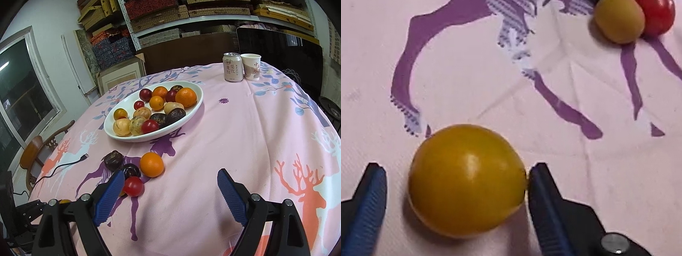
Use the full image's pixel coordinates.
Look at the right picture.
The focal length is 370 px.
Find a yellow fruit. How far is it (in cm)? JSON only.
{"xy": [466, 179], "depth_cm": 10.3}
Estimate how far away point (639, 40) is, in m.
0.192
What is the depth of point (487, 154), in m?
0.109
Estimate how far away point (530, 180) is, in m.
0.112
